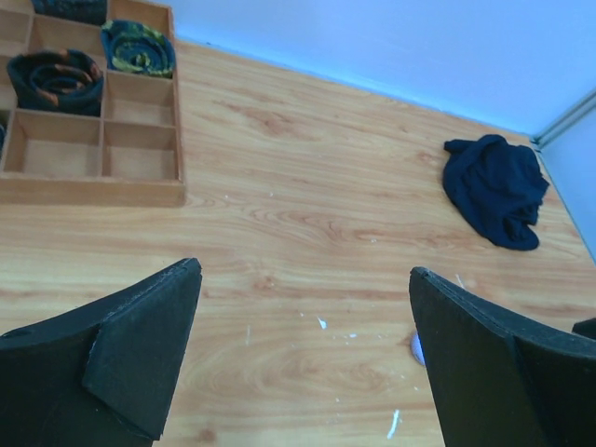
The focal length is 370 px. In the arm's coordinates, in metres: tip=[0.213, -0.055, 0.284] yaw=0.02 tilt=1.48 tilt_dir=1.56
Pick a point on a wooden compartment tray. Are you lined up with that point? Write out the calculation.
Wooden compartment tray: at (93, 191)
Going straight down, the gripper lands at: (205, 389)
Error right in the picture ≈ -0.157 m
Error up in the picture ≈ 0.179 m
Picture right, in the arm's axes = (cos(yaw), sin(yaw)) = (cos(0.02), sin(0.02)) = (1.000, 0.020)
Picture up, in the arm's axes = (-sin(yaw), cos(yaw)) = (-0.020, 1.000)
Move = error right · picture right + error up · picture up = -0.157 · (1.000, 0.020) + 0.179 · (-0.020, 1.000) = (-0.161, 0.176) m
Goal = tip + move = (0.213, -0.055) + (-0.161, 0.176) = (0.052, 0.121) m
Distance to move = √((-0.161)² + 0.176²) = 0.239 m
Lined up (within 0.02 m)? 0.239 ≥ 0.02, so no
